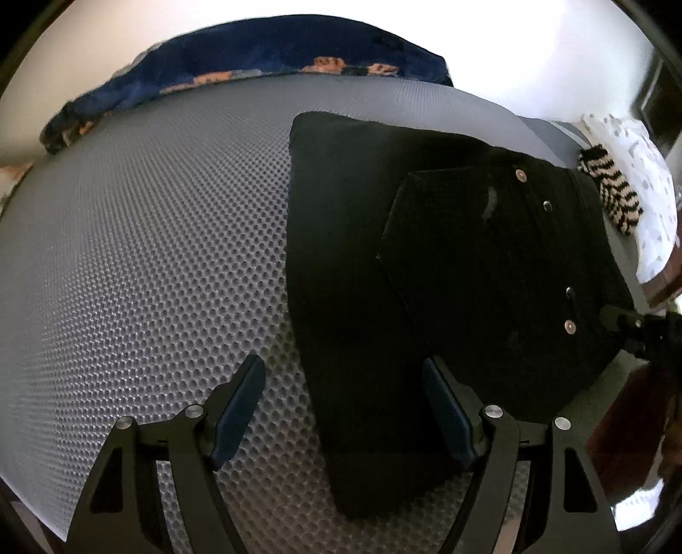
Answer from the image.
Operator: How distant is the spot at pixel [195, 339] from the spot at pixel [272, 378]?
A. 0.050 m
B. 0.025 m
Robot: A. 0.050 m
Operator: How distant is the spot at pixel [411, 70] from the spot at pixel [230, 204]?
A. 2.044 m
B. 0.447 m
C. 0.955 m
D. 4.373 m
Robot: B. 0.447 m
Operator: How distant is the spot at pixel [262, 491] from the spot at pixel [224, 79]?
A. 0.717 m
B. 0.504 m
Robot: B. 0.504 m
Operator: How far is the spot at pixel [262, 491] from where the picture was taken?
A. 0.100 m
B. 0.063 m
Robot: A. 0.100 m
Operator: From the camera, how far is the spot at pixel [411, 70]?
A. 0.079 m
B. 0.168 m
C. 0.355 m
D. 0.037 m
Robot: C. 0.355 m
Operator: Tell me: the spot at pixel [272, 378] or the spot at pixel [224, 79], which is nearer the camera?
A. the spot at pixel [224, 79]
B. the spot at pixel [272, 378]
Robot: B. the spot at pixel [272, 378]
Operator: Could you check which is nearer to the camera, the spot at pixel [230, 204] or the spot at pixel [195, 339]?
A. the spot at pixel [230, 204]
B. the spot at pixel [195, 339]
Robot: B. the spot at pixel [195, 339]
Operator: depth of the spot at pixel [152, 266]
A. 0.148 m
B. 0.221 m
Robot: A. 0.148 m
